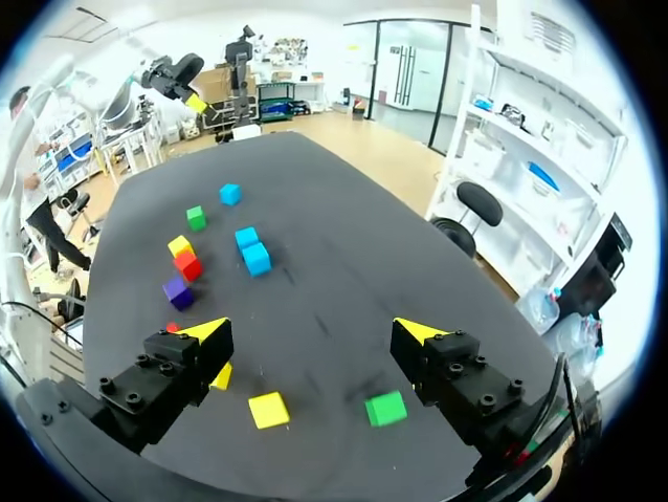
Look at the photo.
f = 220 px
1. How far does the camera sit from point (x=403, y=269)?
around 13.1 inches
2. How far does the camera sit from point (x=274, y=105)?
around 128.2 inches
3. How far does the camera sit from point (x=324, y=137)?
around 111.8 inches
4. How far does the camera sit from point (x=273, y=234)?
around 14.1 inches
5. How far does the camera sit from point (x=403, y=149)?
around 111.8 inches
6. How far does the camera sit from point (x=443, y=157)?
around 113.5 inches
